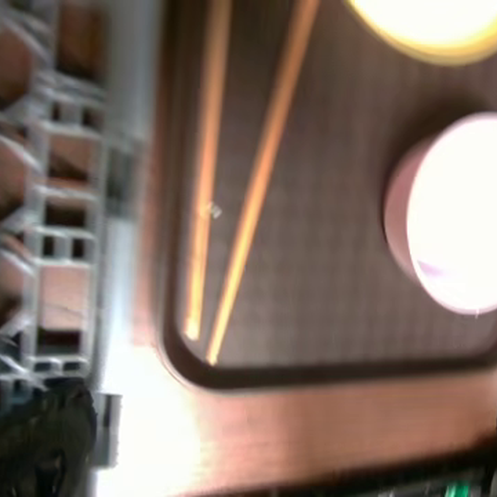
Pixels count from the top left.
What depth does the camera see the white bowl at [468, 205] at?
around 33.4 centimeters

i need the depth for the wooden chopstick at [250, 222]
around 27.6 centimeters

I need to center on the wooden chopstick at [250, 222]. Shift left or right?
left

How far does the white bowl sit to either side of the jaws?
13.2 centimeters right

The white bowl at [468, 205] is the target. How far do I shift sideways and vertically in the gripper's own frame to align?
13.2 centimeters right, then 4.5 centimeters down

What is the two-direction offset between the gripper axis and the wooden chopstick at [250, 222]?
2.5 centimeters left, then 3.5 centimeters down

